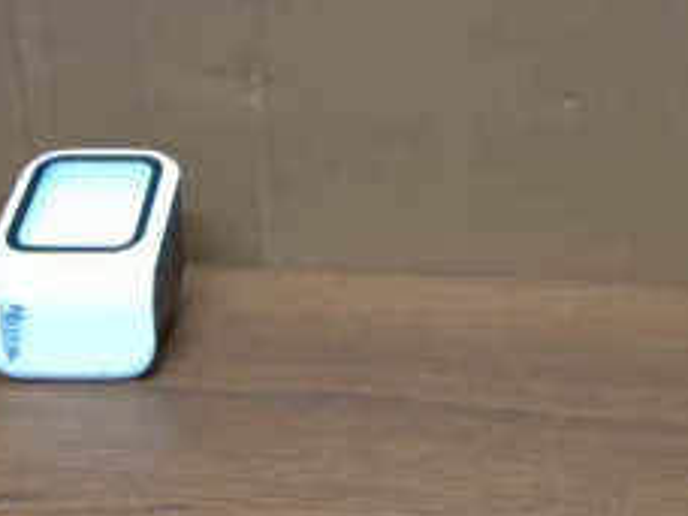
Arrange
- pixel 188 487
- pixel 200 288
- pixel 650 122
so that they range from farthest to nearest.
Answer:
pixel 200 288, pixel 650 122, pixel 188 487

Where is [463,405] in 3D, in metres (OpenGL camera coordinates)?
(0.061, -0.074, -0.485)

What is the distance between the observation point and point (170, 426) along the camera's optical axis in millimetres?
478

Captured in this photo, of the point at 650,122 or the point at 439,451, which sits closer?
the point at 439,451

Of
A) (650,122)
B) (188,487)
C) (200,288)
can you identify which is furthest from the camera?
(200,288)

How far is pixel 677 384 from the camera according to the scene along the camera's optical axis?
49.7cm

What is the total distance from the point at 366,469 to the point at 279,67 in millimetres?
275

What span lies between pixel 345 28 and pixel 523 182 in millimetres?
142

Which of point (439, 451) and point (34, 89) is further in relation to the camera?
point (34, 89)

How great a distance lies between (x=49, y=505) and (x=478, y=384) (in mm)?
215

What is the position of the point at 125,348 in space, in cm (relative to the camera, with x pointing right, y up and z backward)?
(-11.0, -4.7, -51.1)

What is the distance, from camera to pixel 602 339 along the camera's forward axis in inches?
21.55

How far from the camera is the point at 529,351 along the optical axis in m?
0.54

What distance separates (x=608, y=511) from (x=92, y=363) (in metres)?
0.27

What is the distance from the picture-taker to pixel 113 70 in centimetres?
62.9

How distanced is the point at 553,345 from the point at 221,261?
239 mm

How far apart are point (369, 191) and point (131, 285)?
0.18m

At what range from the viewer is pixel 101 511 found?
41.8 cm

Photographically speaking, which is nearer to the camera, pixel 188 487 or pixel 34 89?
pixel 188 487

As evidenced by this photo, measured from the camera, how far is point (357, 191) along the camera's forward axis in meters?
0.63

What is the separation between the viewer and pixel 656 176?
0.59m

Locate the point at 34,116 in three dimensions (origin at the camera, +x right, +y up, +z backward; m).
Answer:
(-0.195, 0.090, -0.652)

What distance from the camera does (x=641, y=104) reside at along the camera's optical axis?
0.57 metres
